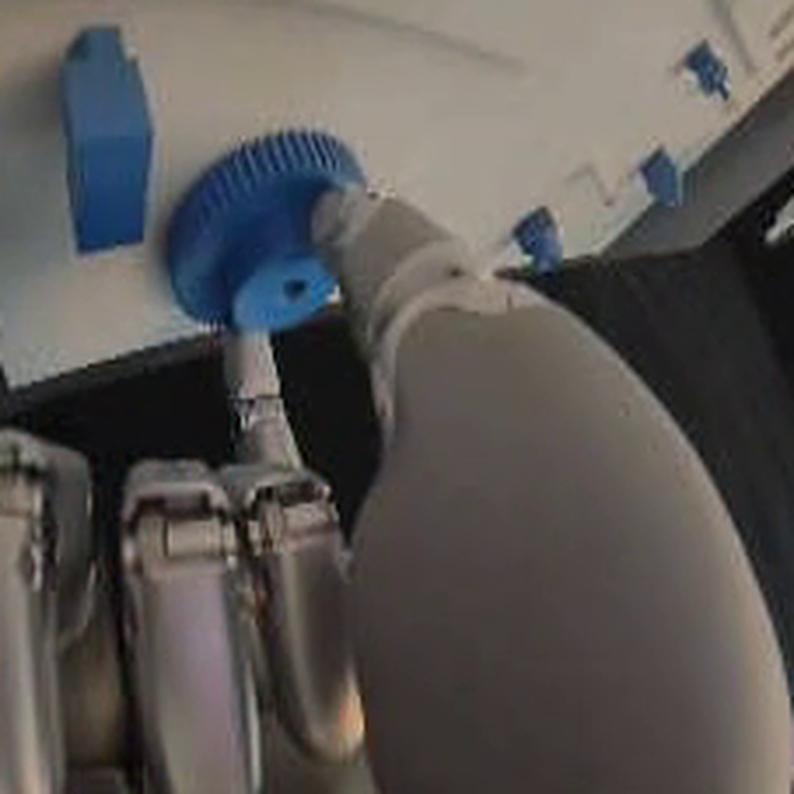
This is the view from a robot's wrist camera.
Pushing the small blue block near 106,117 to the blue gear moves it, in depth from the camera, farther
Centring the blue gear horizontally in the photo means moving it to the right.
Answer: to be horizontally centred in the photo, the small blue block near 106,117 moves right.
